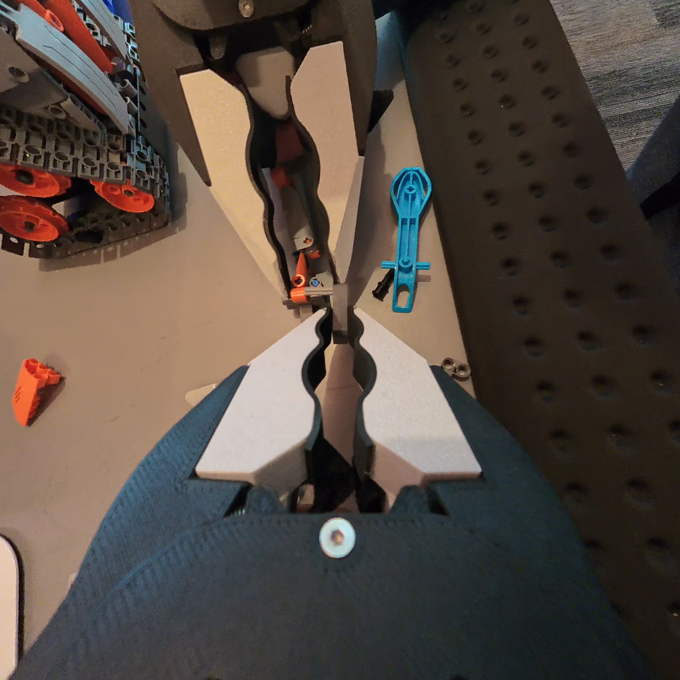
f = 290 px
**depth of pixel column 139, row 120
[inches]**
Approx. 7.7 inches.

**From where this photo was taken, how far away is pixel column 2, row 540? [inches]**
Approx. 6.9 inches.

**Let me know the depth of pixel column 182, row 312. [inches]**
Approx. 7.8 inches.

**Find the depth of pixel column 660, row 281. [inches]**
Approx. 5.4 inches.

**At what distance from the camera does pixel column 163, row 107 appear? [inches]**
Approx. 4.7 inches.

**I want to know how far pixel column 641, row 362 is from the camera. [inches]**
Approx. 5.1 inches.

